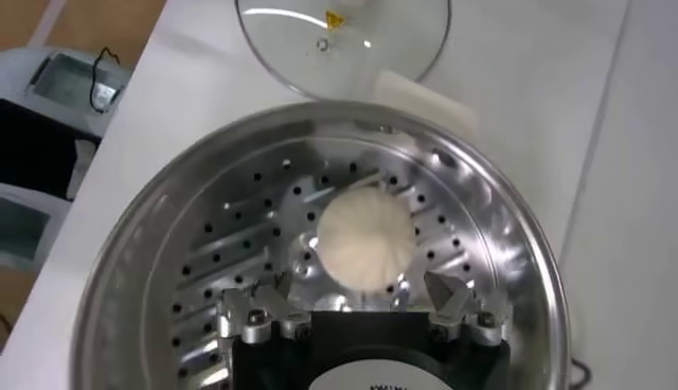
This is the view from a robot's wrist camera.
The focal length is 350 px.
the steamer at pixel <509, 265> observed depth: 26.7 cm
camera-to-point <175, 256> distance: 26.3 cm
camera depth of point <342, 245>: 24.4 cm
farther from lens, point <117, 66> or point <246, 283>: point <117, 66>
